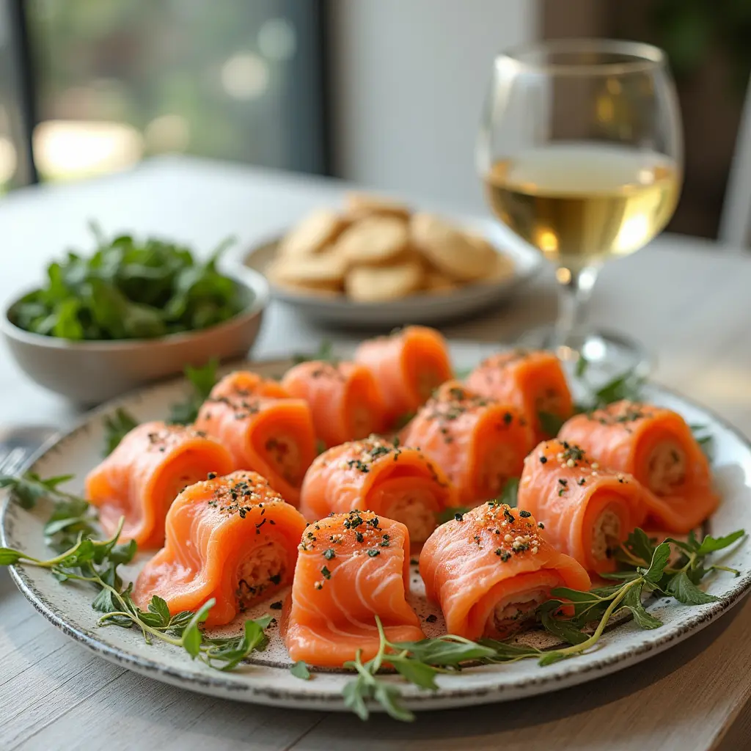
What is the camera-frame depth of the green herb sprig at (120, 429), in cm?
71.3
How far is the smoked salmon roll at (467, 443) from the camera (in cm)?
68.2
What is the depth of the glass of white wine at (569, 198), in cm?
77.0
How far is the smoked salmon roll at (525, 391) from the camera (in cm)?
72.1
